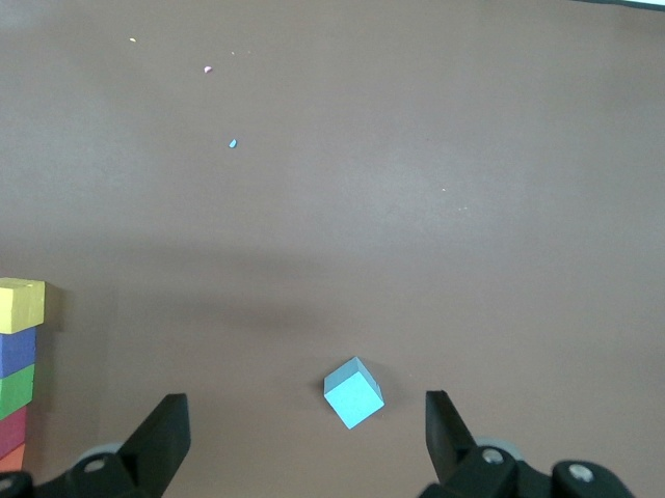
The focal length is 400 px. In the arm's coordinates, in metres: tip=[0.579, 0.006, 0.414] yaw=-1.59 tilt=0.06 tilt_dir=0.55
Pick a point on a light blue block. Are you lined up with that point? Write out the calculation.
Light blue block: at (351, 391)
Where the gripper would land: (334, 273)
Gap right in the image: about 0.024 m
Gap up in the image: about -0.151 m
Image right, in the arm's axes = (cos(yaw), sin(yaw)) = (cos(-1.59), sin(-1.59)) = (-0.019, -1.000)
Image up, in the arm's axes = (-sin(yaw), cos(yaw)) = (1.000, -0.019)
Move = gap right * image right + gap up * image up = 0.024 * (-0.019, -1.000) + (-0.151) * (1.000, -0.019) = (-0.151, -0.021) m
Goal = tip + move = (0.579, 0.006) + (-0.151, -0.021) = (0.428, -0.015) m
Length of the move = sqrt((-0.151)^2 + (-0.021)^2) = 0.152 m
Lined up (within 0.02 m)? 0.152 >= 0.02, so no
